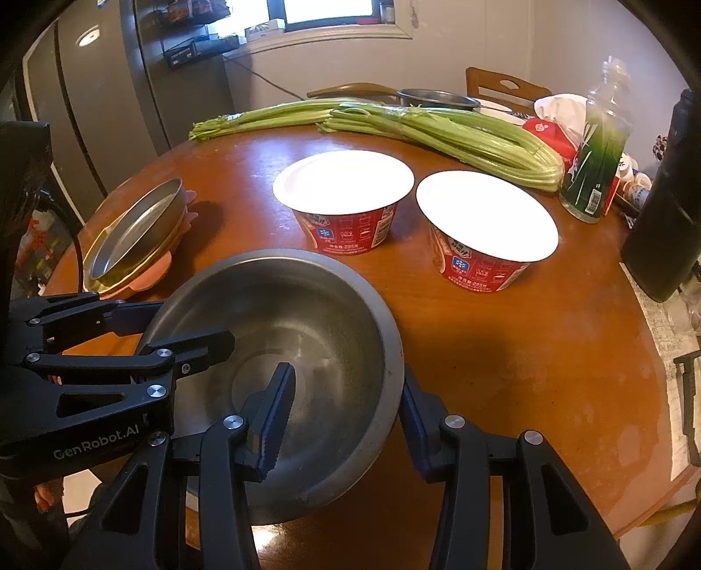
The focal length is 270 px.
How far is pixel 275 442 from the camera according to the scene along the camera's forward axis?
0.261ft

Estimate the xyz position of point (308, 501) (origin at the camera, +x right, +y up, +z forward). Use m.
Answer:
(-0.013, -0.072, 0.076)

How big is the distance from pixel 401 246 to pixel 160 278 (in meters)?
0.202

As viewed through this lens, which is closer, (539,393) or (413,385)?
(413,385)

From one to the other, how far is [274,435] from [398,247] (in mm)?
178

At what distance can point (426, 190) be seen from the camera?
177 millimetres

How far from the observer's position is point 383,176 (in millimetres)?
209

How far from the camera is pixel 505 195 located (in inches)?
7.32

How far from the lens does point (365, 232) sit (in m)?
0.191

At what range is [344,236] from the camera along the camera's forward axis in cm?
19.2

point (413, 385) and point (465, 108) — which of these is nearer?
point (413, 385)

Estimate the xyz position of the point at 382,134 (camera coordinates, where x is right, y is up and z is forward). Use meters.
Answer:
(0.060, 0.272, 0.385)

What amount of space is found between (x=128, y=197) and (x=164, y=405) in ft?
1.764

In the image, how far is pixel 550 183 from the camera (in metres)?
0.243

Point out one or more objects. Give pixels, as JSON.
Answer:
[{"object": "tall grey fridge", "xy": [101, 88]}, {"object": "bright window", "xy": [329, 11]}]

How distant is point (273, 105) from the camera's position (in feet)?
3.660

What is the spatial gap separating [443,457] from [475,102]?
1.951 ft

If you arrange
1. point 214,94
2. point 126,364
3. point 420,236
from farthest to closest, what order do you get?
point 214,94, point 420,236, point 126,364
